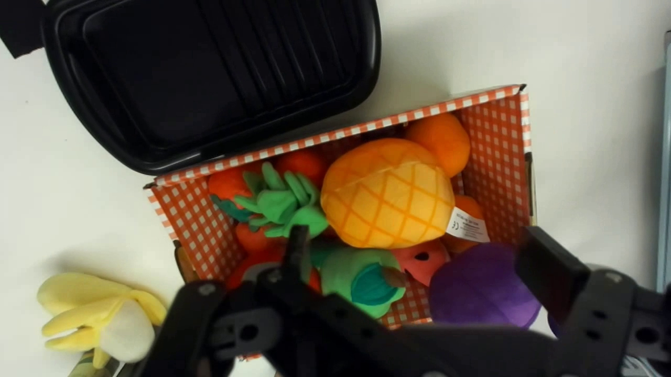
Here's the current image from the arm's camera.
Tell me the distance between the point at <554, 299> and the red-checked box at pixel <335, 137>. Use a full sentence.
The point at <554, 299> and the red-checked box at pixel <335, 137> are 162 millimetres apart.
Which is the more faraway one, the red-checked box at pixel <335, 137> or the point at <37, 279>? Use a full sentence.
From the camera's viewpoint, the farther of the red-checked box at pixel <335, 137> and the point at <37, 279> is the point at <37, 279>.
Give the depth of the banana plush at pixel <99, 314> relative to the camera. Use a full sentence.
In this image, the depth of the banana plush at pixel <99, 314> is roughly 376 millimetres.
Who is nearer to the camera, the point at <118, 120> or the point at <554, 299>? Use a full sentence.
Of the point at <118, 120> and the point at <554, 299>, the shallower in depth is the point at <554, 299>.
